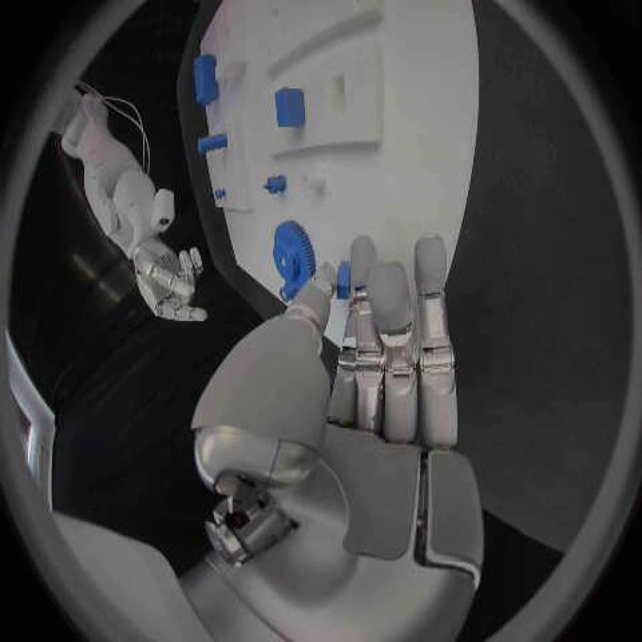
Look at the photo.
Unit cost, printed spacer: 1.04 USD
[request] what is distance of the gear near column 292, row 253 to the camera
Use centimetres. Tell me briefly.
[reply] Looks like 17cm.
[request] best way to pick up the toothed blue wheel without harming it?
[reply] Grip the rim gently, don't squeeze hard.
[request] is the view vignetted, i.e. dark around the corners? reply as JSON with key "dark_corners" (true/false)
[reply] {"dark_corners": true}
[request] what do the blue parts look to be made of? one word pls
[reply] Plastic
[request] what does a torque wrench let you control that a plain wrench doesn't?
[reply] How tightly a fastener is turned.
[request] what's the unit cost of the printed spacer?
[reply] The printed spacer costs 1.04 USD per unit.
